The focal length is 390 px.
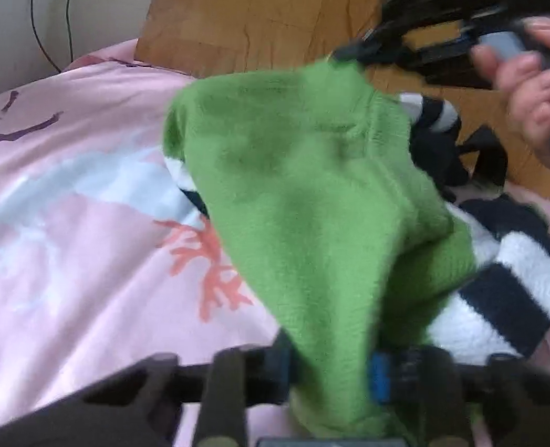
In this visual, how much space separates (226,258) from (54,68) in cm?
49.6

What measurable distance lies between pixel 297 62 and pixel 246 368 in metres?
0.431

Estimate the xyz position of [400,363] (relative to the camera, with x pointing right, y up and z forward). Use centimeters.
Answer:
(3.2, -3.7, 9.4)

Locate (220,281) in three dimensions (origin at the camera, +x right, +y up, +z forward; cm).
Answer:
(-2.4, -2.5, 17.0)

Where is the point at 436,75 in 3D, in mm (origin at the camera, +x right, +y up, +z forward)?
(82, 78, 181)

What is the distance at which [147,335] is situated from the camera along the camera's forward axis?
0.138 meters

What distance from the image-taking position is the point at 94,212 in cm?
18.8

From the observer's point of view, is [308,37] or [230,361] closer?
[230,361]

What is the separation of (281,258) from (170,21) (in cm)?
43.6

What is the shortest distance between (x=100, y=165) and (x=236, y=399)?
0.197 m

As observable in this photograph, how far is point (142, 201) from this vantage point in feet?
0.674

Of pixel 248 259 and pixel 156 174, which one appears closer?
pixel 248 259

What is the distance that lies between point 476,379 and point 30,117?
32.7 centimetres

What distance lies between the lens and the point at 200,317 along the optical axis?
151mm

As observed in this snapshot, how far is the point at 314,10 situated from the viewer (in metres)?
0.418

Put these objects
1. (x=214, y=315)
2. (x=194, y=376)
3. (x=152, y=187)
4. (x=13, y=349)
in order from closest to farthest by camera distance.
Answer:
(x=194, y=376) → (x=13, y=349) → (x=214, y=315) → (x=152, y=187)

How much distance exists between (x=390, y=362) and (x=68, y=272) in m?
0.133

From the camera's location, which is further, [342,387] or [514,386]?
[342,387]

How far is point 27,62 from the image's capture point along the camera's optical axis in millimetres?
449

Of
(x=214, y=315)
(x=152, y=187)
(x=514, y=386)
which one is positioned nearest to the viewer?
(x=514, y=386)

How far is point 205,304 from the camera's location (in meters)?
0.157

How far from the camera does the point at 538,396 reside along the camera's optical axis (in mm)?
66

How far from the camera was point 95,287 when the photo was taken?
0.150 metres
